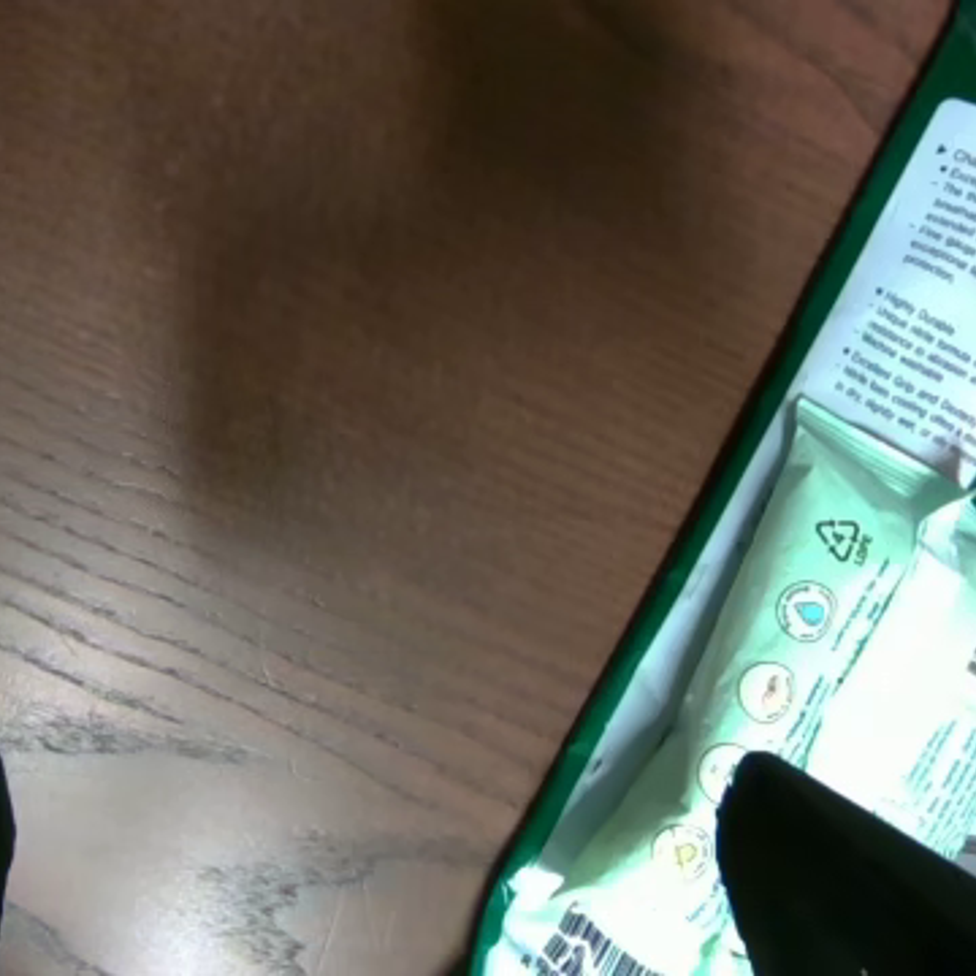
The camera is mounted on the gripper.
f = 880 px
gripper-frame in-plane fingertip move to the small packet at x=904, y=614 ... Right 11.7cm; down 3.4cm.
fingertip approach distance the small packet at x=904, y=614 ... 8.5cm.
